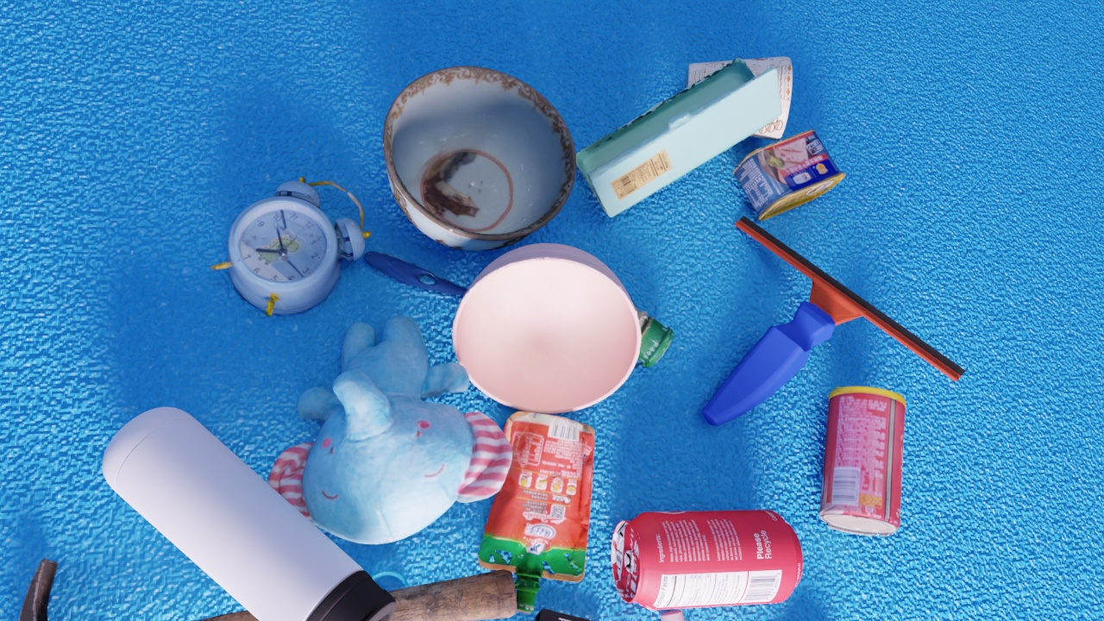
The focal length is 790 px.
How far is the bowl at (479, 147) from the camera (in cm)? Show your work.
Endpoints: (384, 158), (574, 158)
Real span ≈ 16.4 cm
Span in pixels = 574 - 384 = 190 px
Distance from the camera = focal length × real span / span in pixels = 790 × 16.4 / 190 = 68.2 cm
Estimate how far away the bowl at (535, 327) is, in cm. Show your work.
Endpoints: (452, 327), (640, 327)
Real span ≈ 15.4 cm
Span in pixels = 640 - 452 = 188 px
Distance from the camera = focal length × real span / span in pixels = 790 × 15.4 / 188 = 64.7 cm
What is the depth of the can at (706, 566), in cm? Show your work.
Endpoints: (611, 563), (803, 557)
Real span ≈ 15.5 cm
Span in pixels = √((803 - 611)² + (563 - 557)²) = 192 px
Distance from the camera = focal length × real span / span in pixels = 790 × 15.5 / 192 = 63.8 cm
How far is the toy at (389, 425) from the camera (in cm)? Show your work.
Endpoints: (344, 337), (502, 486)
Real span ≈ 16.2 cm
Span in pixels = √((502 - 344)² + (486 - 337)²) = 217 px
Distance from the camera = focal length × real span / span in pixels = 790 × 16.2 / 217 = 59.0 cm
